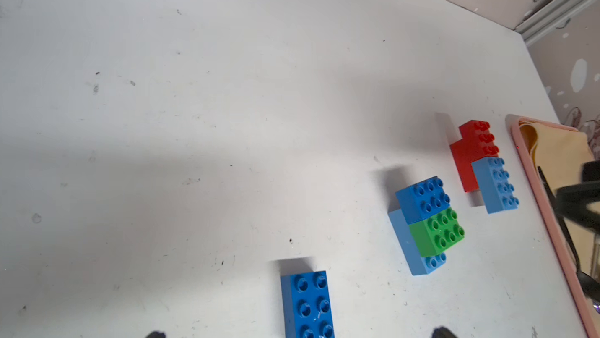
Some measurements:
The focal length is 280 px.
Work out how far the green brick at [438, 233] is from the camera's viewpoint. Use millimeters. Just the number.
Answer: 268
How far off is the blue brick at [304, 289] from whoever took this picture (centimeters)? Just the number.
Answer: 21.0
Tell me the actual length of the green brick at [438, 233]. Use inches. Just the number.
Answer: 1.9
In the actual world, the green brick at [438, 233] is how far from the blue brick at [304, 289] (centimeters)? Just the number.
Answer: 14.4
